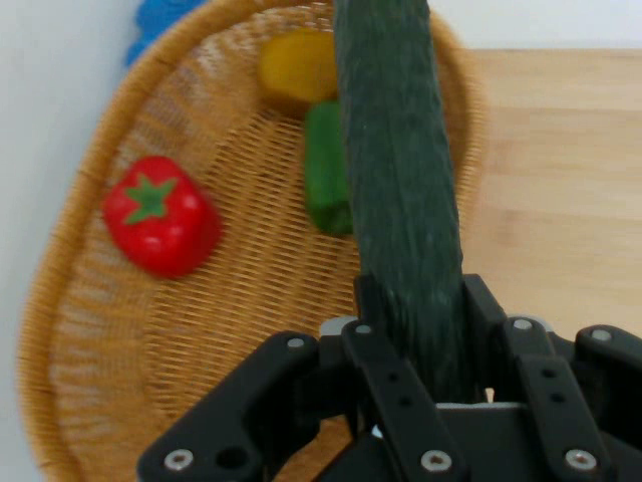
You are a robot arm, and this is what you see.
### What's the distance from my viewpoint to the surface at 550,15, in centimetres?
41.8 cm, roughly.

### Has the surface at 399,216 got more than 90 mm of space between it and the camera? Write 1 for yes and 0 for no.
1

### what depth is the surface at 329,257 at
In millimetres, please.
Close to 405 mm.

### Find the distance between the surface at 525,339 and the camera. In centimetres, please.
I'd say 14.0 cm.

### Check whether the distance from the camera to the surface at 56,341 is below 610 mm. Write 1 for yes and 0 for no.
1

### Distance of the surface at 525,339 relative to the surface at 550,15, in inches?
Estimated: 13.6 in.

